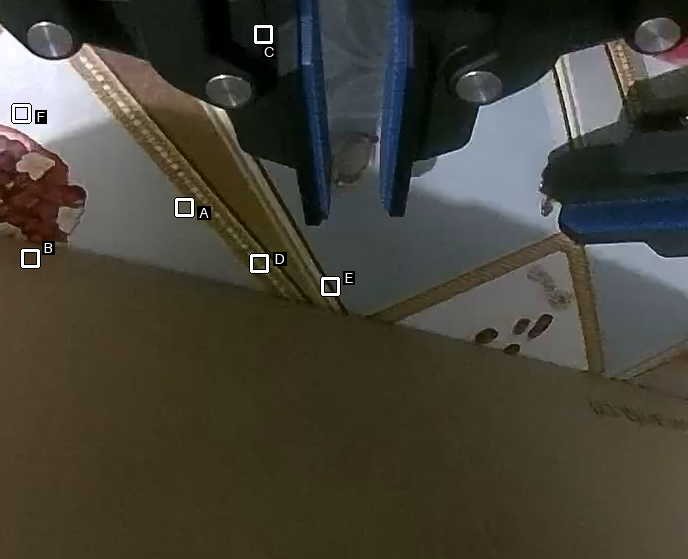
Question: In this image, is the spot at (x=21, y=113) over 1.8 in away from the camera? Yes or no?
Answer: Yes.

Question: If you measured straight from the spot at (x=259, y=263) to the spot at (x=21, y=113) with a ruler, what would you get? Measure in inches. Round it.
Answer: Estimated: 3 in.

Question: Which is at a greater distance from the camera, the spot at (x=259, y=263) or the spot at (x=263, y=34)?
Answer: The spot at (x=259, y=263) is further away.

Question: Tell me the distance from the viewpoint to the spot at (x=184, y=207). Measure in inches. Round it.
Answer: Roughly 5 in from the viewpoint.

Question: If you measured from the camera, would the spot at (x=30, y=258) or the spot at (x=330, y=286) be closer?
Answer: The spot at (x=30, y=258), it seems.

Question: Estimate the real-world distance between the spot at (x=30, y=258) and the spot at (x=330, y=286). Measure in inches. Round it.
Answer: It's about 3 in.

